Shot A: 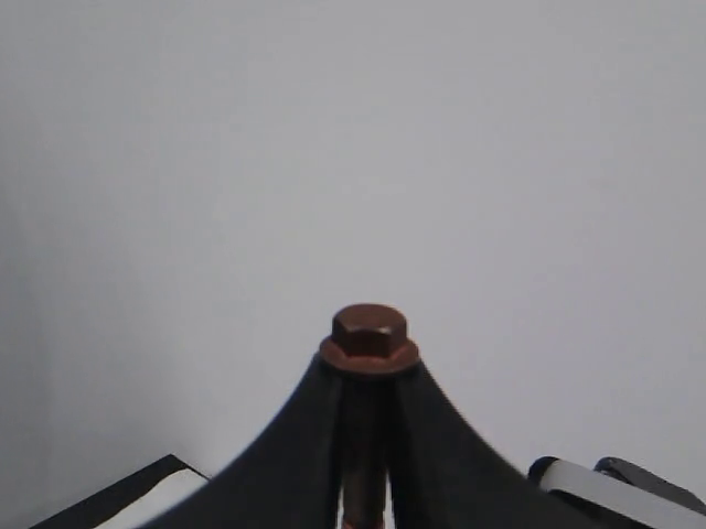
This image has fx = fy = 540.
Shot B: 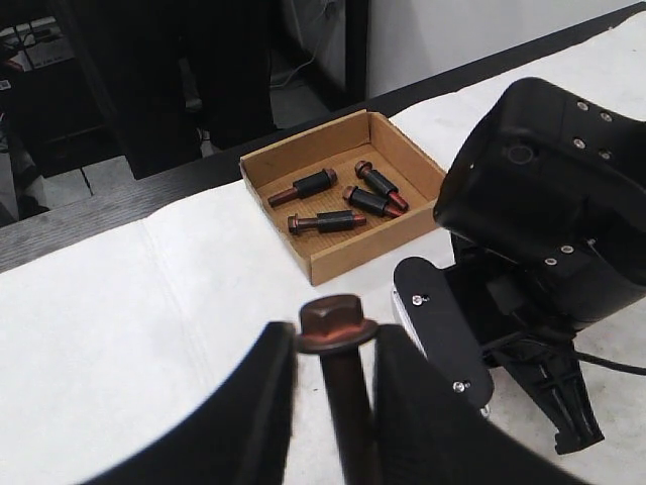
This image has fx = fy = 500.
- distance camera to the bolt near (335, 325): 114 mm
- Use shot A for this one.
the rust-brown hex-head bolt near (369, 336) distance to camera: 105 mm
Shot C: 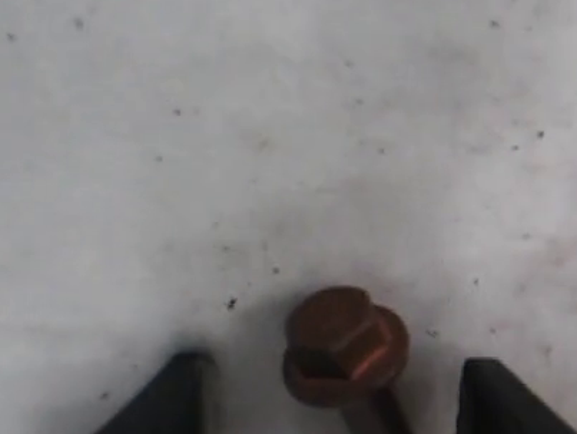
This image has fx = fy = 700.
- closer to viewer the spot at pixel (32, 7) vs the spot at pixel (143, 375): The spot at pixel (32, 7)
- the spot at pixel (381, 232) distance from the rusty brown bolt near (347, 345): 19 mm
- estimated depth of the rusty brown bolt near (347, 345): 106 mm
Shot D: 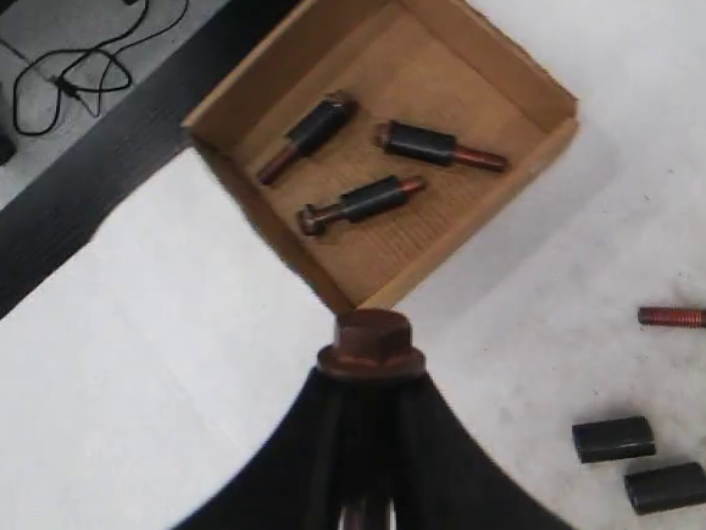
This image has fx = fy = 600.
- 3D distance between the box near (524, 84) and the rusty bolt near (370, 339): 253 mm
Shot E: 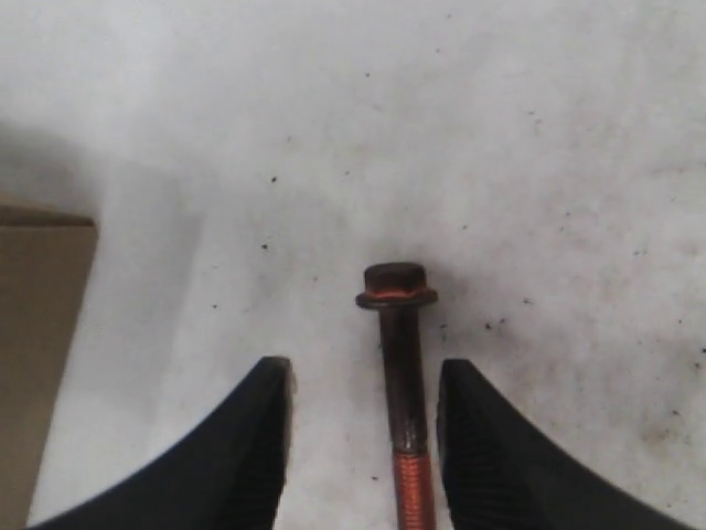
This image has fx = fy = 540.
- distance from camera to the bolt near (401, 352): 137 mm
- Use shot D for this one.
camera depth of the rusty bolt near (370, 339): 106 mm
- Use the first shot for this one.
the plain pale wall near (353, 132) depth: 630 mm
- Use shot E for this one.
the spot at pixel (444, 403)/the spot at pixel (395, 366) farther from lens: The spot at pixel (395, 366)
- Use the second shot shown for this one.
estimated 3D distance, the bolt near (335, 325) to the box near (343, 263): 312 mm
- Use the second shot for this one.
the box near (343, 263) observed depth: 425 mm
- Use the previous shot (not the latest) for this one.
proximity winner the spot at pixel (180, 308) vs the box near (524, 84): The box near (524, 84)
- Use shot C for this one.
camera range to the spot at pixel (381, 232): 113 mm
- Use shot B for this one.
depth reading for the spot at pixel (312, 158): 538 mm
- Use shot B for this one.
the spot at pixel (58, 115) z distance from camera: 1520 mm
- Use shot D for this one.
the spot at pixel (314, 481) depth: 76 mm
